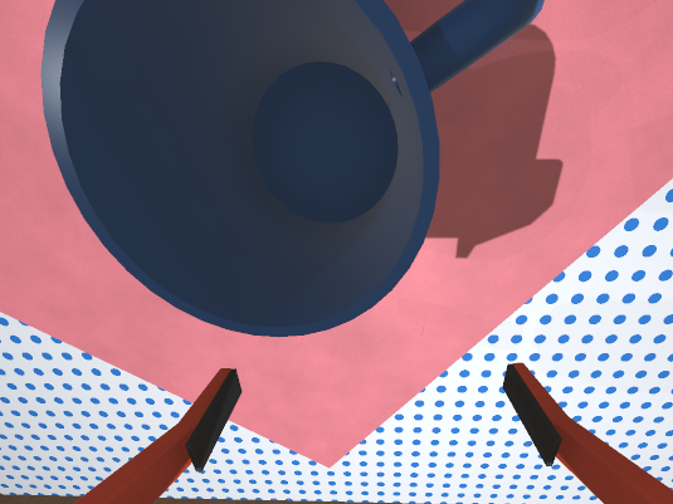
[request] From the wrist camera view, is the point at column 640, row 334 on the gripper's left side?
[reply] no
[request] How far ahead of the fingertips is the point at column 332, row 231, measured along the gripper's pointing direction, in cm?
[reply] Estimated 6.1 centimetres.
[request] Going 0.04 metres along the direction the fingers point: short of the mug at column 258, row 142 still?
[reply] yes
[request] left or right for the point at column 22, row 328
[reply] That's left.
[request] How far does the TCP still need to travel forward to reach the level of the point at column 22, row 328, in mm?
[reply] Something like 93 millimetres.
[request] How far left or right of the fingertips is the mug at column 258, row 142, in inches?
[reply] Estimate: 2.0 inches to the left.
